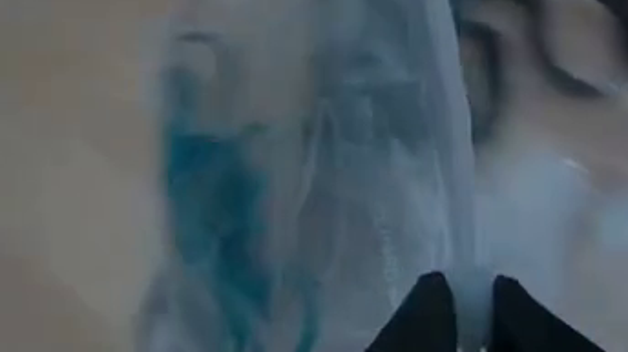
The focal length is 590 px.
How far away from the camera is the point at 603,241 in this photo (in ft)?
0.662

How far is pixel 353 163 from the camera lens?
0.729ft

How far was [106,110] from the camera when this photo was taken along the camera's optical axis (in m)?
0.246

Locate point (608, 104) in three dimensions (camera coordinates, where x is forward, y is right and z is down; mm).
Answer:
(216, 114, -28)

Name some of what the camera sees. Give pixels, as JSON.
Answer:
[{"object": "clear bag", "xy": [450, 263]}]

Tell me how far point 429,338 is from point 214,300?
0.164m

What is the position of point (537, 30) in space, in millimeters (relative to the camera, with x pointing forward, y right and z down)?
(216, 84, -55)

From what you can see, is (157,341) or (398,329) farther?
(157,341)

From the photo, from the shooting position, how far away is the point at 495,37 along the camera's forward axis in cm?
21.4

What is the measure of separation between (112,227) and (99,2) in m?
0.089

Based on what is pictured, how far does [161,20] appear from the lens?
0.816ft

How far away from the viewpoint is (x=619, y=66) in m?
0.217

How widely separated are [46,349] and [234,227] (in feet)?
0.277

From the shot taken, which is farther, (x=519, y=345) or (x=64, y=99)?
(x=64, y=99)

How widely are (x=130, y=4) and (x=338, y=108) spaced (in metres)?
0.094

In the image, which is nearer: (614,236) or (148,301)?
(614,236)

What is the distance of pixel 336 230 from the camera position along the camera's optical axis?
0.221 metres

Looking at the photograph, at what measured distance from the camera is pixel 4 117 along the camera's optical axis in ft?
0.821
